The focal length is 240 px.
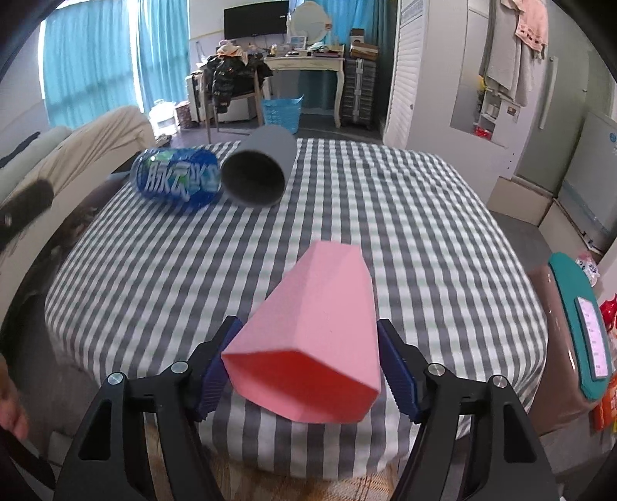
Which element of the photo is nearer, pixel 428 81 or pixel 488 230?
pixel 488 230

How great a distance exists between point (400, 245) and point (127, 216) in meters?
0.334

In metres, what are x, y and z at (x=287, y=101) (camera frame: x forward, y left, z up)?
(1.634, 0.173, 1.282)

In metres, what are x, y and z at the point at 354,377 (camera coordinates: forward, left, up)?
(0.071, -0.015, -0.039)

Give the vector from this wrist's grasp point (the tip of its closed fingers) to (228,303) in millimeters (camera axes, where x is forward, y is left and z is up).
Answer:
(41, 61, 3)

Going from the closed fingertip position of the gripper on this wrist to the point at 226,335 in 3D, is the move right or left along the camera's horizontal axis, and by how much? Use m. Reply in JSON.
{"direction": "left", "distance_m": 0.036}

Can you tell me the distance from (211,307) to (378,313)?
12.5 cm

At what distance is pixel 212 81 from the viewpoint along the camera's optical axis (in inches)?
48.30

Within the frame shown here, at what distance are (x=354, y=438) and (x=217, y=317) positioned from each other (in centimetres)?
12.4

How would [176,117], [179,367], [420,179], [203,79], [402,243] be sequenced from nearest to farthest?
[179,367]
[402,243]
[420,179]
[203,79]
[176,117]

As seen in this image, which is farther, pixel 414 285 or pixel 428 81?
pixel 428 81

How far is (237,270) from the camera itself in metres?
0.193

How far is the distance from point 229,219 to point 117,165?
1.459 metres

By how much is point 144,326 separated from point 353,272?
162 mm

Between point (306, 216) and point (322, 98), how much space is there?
2503 mm

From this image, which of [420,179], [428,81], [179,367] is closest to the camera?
[179,367]

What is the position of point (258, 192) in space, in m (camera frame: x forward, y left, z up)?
(0.261, 0.057, 0.076)

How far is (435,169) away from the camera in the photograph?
342 mm

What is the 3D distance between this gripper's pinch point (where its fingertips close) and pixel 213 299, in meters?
0.086

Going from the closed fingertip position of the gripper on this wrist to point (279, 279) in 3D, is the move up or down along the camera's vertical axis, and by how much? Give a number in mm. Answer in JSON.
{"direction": "up", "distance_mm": 20}

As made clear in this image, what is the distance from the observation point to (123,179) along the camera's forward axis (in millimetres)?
1331

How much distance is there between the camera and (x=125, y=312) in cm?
15.6

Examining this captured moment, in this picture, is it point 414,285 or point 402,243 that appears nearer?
point 414,285

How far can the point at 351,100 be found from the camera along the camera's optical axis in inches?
71.41

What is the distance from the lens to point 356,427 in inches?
4.40

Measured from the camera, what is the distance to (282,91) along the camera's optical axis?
6.921ft

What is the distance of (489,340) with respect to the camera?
146mm
